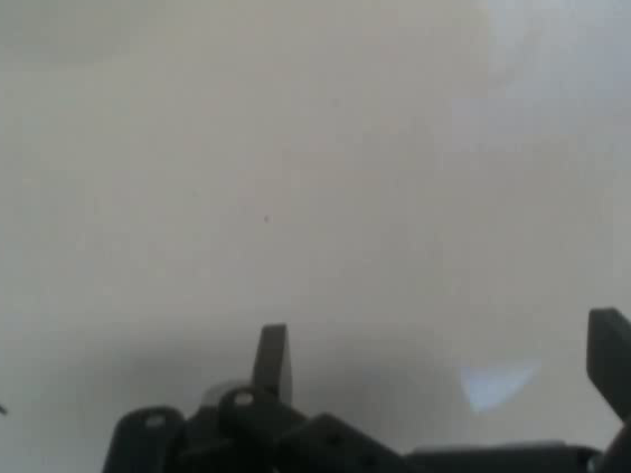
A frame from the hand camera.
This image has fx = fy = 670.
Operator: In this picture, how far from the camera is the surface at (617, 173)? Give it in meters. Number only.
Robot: 0.317
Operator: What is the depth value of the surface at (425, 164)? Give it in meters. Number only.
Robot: 0.317
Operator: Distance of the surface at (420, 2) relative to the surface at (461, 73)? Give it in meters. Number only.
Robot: 0.037
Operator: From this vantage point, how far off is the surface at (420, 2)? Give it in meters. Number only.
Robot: 0.306
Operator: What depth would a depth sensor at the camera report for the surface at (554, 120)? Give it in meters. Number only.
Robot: 0.314
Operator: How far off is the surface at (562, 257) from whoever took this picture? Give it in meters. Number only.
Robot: 0.323
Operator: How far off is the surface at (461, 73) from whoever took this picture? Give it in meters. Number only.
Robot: 0.311
